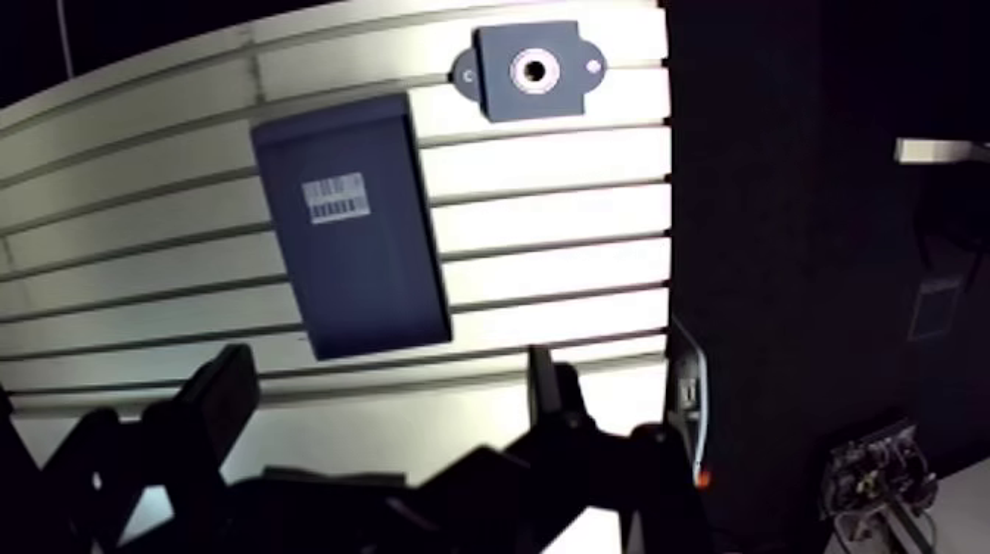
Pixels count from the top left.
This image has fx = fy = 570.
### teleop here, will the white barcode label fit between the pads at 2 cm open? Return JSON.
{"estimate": false}

